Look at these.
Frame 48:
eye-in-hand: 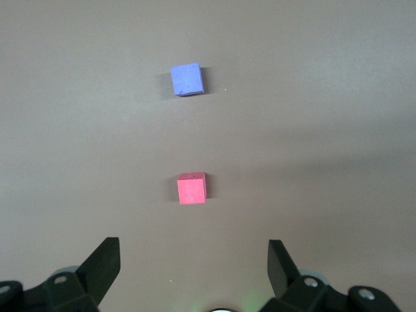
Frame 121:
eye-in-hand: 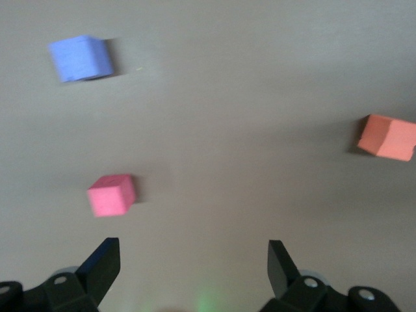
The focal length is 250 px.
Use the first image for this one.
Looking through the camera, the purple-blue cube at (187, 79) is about 53.6 cm away.
